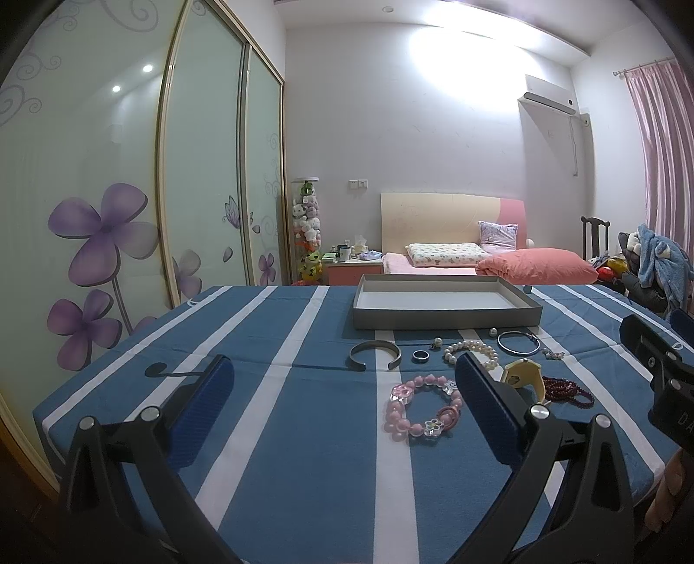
- How far away from the viewer does pixel <132, 206> sit, in feet?
- Around 2.1 feet.
- How far away from the viewer does pixel <269, 448> sit, in feet?
- Around 0.6 feet.
- How far away from the viewer does pixel <467, 148> sit, in feet?
- Around 6.9 feet.
- How far away from the viewer does pixel <515, 293> sit, in feet?
- Around 1.5 feet.
- How far away from the viewer does pixel <383, 270> sit, in feet?
- Around 6.9 feet.
- How far away from the viewer does pixel <541, 183> sit, in feet?
- Around 6.9 feet.
